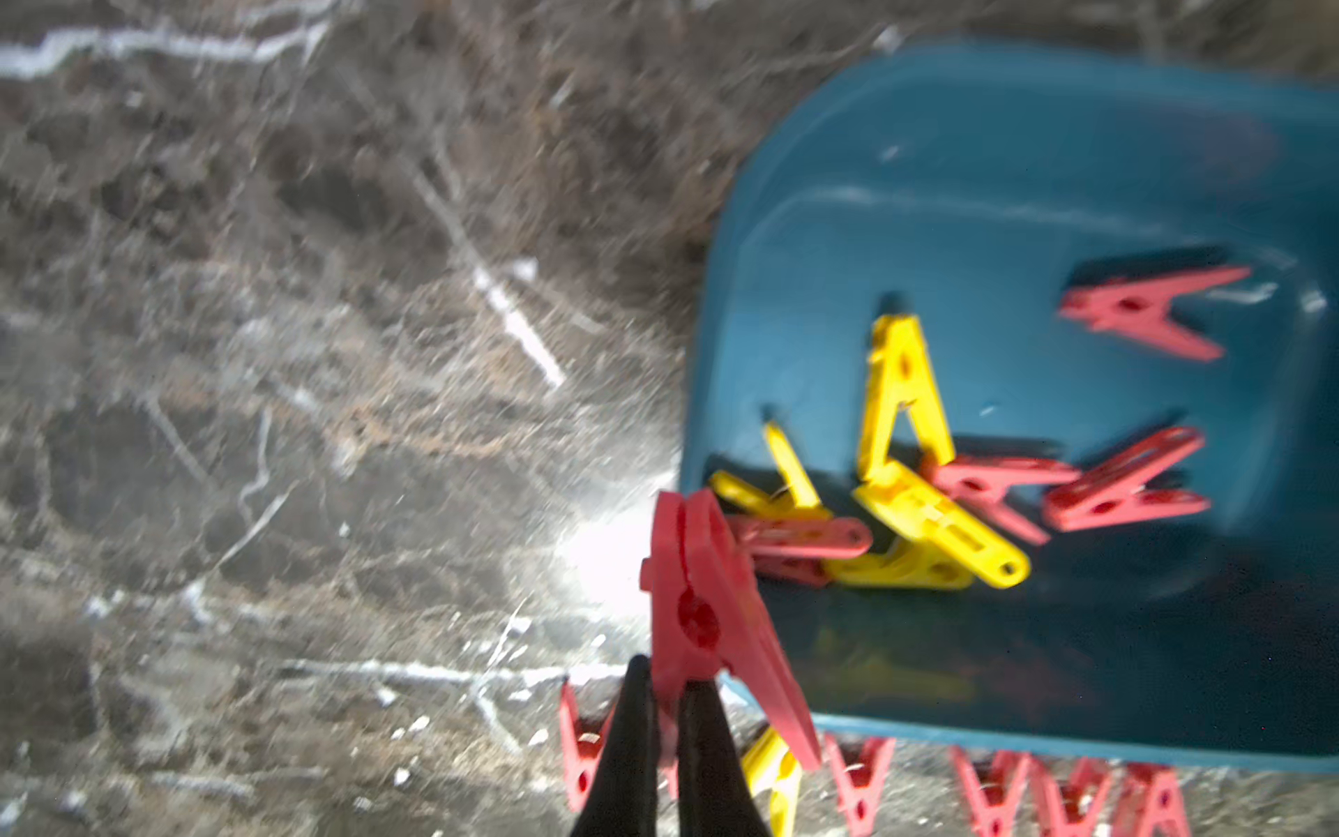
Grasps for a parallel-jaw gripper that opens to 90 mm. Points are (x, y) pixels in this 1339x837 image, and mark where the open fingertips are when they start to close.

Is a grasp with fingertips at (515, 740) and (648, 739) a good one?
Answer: Yes

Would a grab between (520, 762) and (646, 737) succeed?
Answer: Yes

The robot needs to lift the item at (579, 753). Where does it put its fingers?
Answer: [[545, 746], [621, 741]]

